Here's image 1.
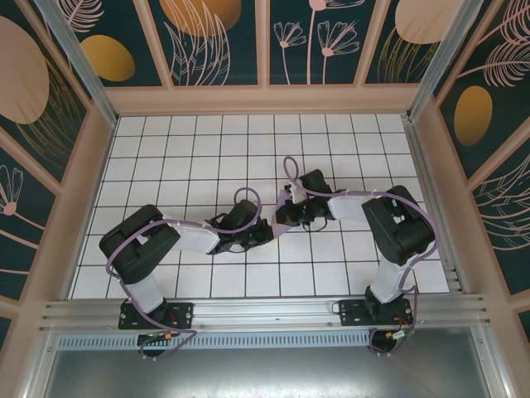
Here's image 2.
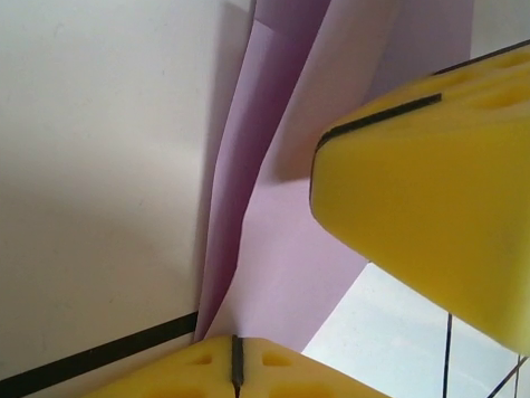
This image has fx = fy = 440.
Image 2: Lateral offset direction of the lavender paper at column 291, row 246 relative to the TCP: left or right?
Right
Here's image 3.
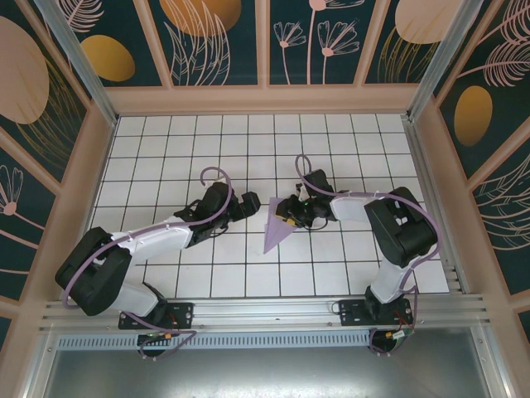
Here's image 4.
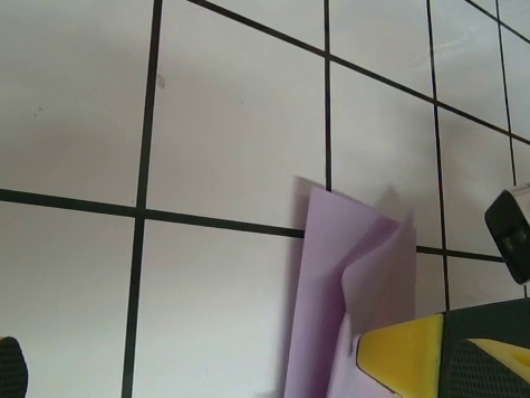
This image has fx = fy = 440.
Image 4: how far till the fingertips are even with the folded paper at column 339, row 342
0.089 meters
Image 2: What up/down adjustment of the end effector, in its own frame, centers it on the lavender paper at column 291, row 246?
Up by 0.015 meters
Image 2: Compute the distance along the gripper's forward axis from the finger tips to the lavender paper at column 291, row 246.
0.021 meters
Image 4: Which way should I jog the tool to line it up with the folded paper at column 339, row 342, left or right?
Right
